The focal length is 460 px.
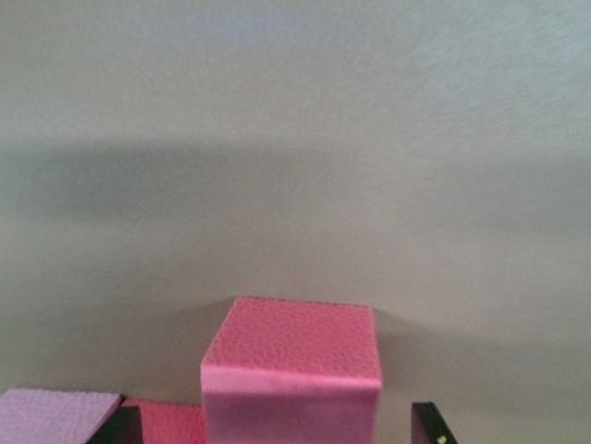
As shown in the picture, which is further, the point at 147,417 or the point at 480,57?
the point at 147,417

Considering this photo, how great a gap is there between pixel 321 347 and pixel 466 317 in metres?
0.07

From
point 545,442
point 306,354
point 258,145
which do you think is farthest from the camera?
point 545,442

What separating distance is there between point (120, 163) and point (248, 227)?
5.9 cm

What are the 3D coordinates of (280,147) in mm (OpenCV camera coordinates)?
(-6, -30, 185)

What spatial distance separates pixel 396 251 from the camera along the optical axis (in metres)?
0.19

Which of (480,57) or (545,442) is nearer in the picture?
(480,57)

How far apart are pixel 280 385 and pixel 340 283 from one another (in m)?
0.07

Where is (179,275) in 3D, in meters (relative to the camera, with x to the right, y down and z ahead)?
(-0.051, 0.024, 0.203)

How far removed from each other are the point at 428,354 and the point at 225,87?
143mm

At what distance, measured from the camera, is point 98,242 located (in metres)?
0.20

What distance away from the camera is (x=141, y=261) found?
20.3cm

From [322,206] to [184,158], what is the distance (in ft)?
0.20

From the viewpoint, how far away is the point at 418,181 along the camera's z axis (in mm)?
183

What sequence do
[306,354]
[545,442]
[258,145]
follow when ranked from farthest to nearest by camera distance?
[545,442], [258,145], [306,354]

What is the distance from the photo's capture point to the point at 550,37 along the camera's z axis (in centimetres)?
16.6

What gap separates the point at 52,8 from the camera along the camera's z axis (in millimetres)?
182

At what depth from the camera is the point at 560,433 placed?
204 millimetres

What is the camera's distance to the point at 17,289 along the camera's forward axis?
214 mm

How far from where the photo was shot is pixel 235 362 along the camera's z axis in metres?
0.14

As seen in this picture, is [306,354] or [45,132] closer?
[306,354]

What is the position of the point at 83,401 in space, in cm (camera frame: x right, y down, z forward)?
(-10.1, 8.6, 21.6)

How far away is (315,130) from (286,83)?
0.069ft
